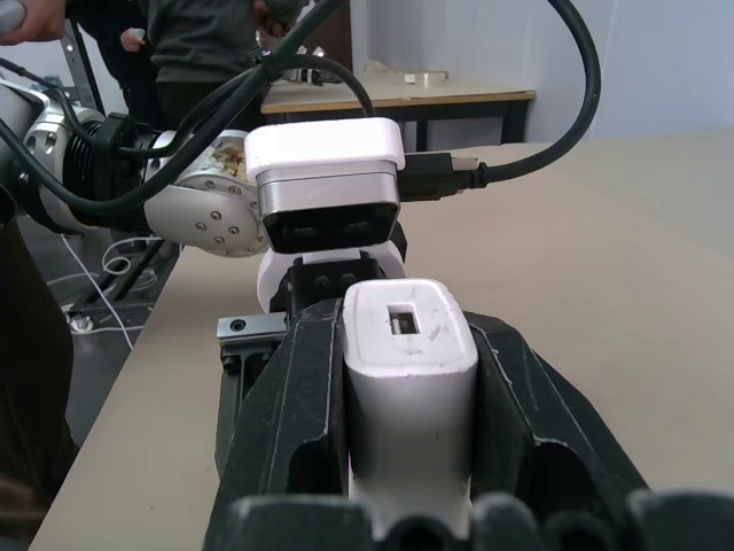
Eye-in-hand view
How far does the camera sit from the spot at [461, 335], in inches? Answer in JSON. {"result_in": 3.0}
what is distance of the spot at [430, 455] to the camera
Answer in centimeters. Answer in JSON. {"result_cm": 7.4}
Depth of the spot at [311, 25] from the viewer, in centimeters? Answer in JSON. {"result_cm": 15.2}
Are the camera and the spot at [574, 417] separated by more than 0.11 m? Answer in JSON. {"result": false}
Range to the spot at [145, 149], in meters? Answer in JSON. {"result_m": 0.220}
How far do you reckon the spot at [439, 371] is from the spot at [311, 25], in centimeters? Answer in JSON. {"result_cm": 13.3}
